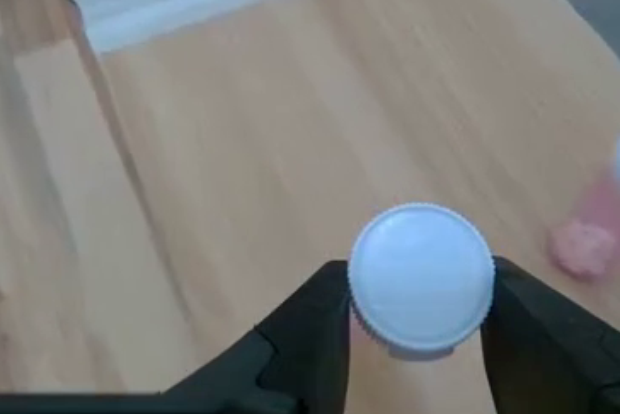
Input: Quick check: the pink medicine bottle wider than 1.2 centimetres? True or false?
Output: true
